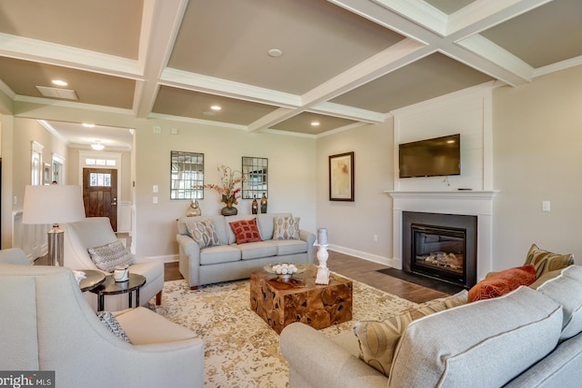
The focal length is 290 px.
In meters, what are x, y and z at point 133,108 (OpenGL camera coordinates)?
(-2.45, 1.32, -4.55)

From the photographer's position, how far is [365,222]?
5370 mm

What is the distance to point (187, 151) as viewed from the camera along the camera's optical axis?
525cm

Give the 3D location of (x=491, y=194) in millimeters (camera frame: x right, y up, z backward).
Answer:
(2415, -11, -3553)

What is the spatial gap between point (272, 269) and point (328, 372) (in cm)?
192

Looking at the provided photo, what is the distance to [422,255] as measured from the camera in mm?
4473

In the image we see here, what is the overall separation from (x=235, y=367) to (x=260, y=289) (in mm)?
867

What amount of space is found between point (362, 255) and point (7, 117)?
5.78 meters

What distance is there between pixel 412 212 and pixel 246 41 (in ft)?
11.0

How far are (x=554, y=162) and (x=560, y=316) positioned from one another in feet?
9.38

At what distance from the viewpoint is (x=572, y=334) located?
1107 millimetres

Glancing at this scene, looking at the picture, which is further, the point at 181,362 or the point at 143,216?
the point at 143,216

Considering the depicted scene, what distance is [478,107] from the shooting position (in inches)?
145

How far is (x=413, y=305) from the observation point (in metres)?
3.18

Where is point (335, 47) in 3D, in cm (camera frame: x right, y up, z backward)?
(41, 135, -270)

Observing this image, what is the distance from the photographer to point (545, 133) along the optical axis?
10.3 ft

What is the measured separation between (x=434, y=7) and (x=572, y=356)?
2225 millimetres

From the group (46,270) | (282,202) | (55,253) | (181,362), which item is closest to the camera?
(46,270)

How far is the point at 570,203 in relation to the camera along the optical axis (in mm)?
2991

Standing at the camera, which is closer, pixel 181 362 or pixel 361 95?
pixel 181 362

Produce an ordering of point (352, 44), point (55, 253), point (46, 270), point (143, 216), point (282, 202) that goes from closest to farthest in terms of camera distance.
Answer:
point (46, 270) → point (55, 253) → point (352, 44) → point (143, 216) → point (282, 202)

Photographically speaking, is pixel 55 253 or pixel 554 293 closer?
pixel 554 293

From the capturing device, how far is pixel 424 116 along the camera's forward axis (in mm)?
4319
